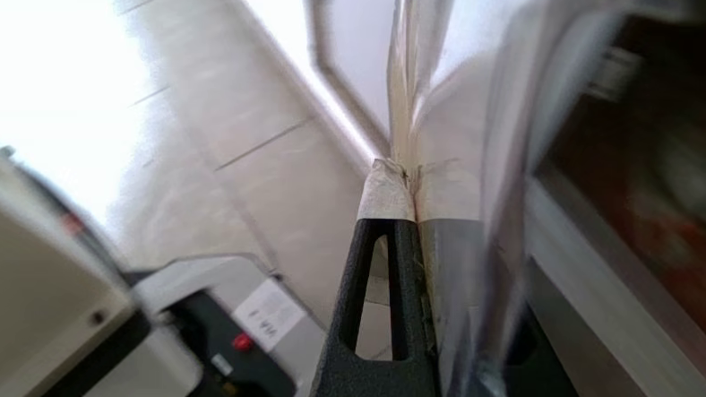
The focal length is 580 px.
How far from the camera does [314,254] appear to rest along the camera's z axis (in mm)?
1370

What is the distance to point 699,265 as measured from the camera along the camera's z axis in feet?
1.154

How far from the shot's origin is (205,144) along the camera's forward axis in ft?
4.951

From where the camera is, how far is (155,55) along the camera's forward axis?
164.3 centimetres

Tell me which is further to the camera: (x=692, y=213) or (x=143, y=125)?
(x=143, y=125)

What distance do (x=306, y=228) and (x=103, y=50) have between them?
2.633 ft

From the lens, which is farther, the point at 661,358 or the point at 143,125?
the point at 143,125

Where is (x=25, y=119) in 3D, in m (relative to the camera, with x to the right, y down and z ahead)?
(-0.857, -0.207, 1.558)

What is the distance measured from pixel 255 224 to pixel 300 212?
0.110 metres

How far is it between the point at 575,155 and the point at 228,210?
112.8 cm

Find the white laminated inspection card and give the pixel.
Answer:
(454, 88)

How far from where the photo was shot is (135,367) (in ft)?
1.262

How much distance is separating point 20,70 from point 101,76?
233 mm

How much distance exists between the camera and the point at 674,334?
337mm

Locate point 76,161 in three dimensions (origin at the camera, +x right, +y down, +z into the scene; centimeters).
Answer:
(-69.5, -9.3, 149.6)

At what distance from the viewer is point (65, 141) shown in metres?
1.526

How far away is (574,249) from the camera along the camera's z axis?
36.5 cm

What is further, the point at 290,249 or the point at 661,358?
the point at 290,249
